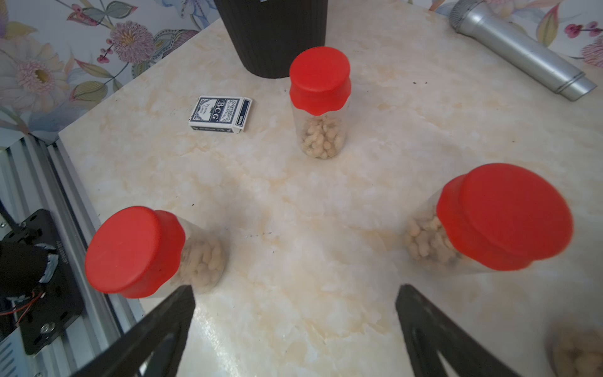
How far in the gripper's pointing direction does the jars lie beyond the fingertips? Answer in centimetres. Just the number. 5.4
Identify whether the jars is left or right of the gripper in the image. right
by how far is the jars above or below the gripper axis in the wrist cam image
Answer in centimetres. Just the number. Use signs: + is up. 0.4
